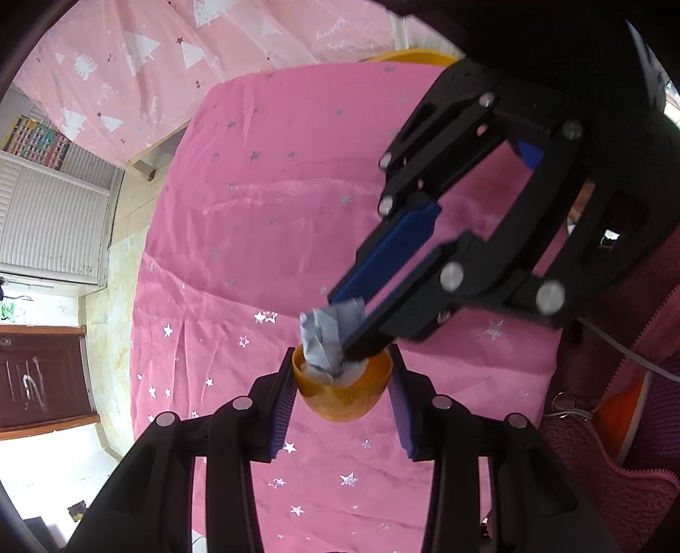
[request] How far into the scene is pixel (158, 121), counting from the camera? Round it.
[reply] 88 centimetres
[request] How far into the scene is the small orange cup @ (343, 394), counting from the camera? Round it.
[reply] 10 centimetres
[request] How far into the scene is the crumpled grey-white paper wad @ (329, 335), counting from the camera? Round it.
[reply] 11 centimetres
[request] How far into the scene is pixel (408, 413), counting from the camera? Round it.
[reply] 8 centimetres
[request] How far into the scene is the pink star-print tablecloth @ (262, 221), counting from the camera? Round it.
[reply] 21 centimetres
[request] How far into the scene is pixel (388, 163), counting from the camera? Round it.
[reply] 12 centimetres
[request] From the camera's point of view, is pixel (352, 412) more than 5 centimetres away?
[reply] yep
